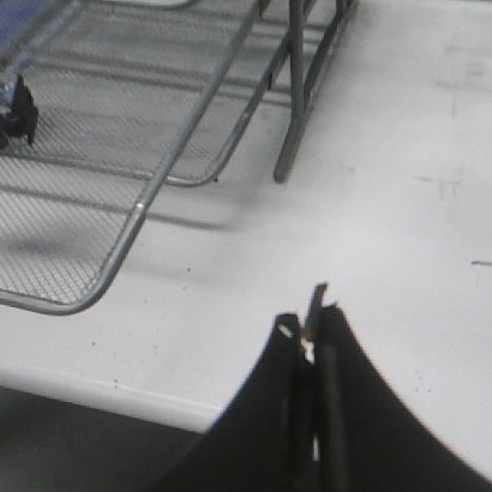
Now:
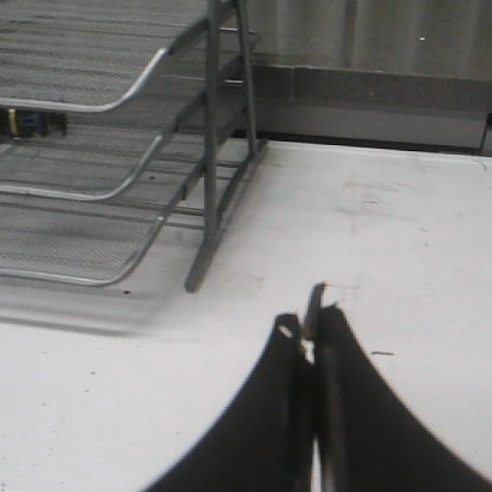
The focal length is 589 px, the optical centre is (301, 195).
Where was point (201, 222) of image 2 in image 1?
[287, 100]
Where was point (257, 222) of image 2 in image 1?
[347, 99]
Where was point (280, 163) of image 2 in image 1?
[372, 22]
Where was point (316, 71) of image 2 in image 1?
out of view
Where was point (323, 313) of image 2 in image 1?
on the gripper
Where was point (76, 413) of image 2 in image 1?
[175, 312]
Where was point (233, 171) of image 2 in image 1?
[320, 34]
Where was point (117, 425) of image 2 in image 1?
[214, 327]
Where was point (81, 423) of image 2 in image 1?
[181, 322]
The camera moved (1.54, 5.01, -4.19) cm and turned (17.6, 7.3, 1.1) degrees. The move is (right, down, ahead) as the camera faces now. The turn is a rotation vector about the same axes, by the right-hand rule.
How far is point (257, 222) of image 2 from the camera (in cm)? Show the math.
In image 1: (347, 99)
Lens distortion: small
With the camera's turn undone = (347, 99) rotated by (-17.6, -7.3, -1.1) degrees = (271, 281)
Parallax in y = 281 − 222 = 59 px
Pixels from centre = 281 − 195 = 86 px
Depth = (focal length × move down − pixels from centre × move ahead) ÷ parallax = (589 × 5.01 − 86 × (-4.19)) ÷ 59 = (2950.89 − (-360.34)) ÷ 59 = 3311.23 ÷ 59 = 56.1 cm
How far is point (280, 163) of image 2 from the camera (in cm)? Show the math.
In image 1: (372, 22)
Lens distortion: small
With the camera's turn undone = (372, 22) rotated by (-17.6, -7.3, -1.1) degrees = (293, 208)
Parallax in y = 208 − 163 = 45 px
Pixels from centre = 208 − 195 = 13 px
Depth = (focal length × move down − pixels from centre × move ahead) ÷ parallax = (589 × 5.01 − 13 × (-4.19)) ÷ 45 = (2950.89 − (-54.47)) ÷ 45 = 3005.36 ÷ 45 = 66.8 cm
